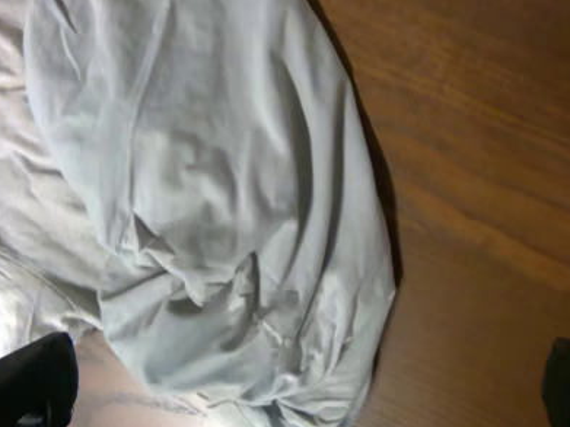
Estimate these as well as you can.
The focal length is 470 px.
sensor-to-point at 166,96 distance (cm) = 29.2
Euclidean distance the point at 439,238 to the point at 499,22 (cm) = 13.7
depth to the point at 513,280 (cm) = 28.7
